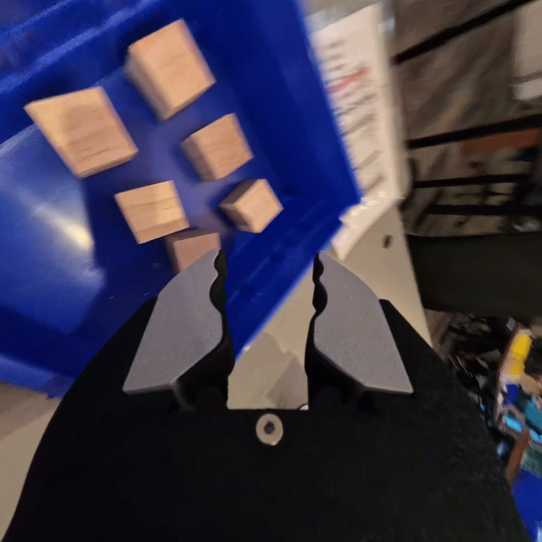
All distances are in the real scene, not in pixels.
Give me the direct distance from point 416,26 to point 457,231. 210.1 cm.
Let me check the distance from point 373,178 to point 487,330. 423.2 cm.
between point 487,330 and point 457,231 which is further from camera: Point 487,330.
